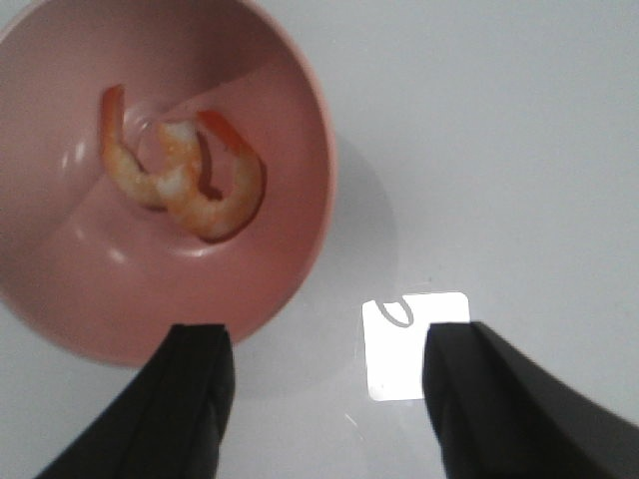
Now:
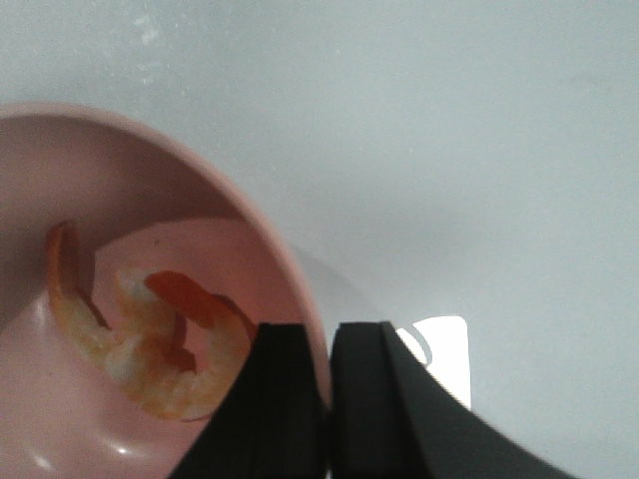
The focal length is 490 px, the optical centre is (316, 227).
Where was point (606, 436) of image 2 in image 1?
[562, 238]
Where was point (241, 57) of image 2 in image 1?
out of view
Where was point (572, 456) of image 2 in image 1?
[534, 255]
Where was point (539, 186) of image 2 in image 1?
[507, 30]
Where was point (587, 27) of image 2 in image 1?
out of view
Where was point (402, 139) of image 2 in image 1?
out of view
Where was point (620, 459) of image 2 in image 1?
[574, 257]
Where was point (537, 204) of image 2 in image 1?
[506, 45]
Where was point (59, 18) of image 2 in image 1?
out of view
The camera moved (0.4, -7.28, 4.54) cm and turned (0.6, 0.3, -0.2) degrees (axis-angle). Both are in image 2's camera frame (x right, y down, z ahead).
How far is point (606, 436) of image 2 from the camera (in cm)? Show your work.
In image 1: (562, 238)
Lens distortion: small
Without the rotation = (562, 238) rotated by (-0.6, -0.3, 0.2) degrees = (559, 244)
Parallax in y = 244 - 436 = -192 px
Pixels from centre = 244 - 227 = 17 px
Depth = (focal length * move down - pixels from centre * move ahead) / parallax = (490 * (-7.28) - 17 * 4.54) / (-192) = (-3567.2 - 77.18) / (-192) = -3644.38 / (-192) = 19.0 cm
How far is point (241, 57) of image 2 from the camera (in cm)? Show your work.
In image 1: out of view, so can't triangulate
Depth ≈ 18.2 cm
